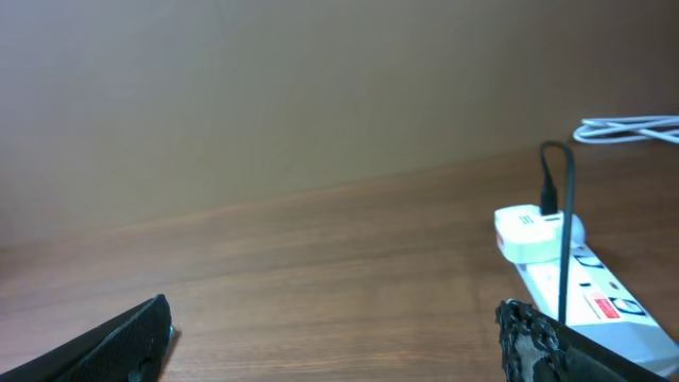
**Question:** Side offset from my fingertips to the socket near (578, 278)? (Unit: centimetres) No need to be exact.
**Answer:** 20 to the right

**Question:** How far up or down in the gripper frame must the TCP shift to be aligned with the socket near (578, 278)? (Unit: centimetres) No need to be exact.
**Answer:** 12 down

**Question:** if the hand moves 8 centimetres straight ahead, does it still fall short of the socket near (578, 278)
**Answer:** yes

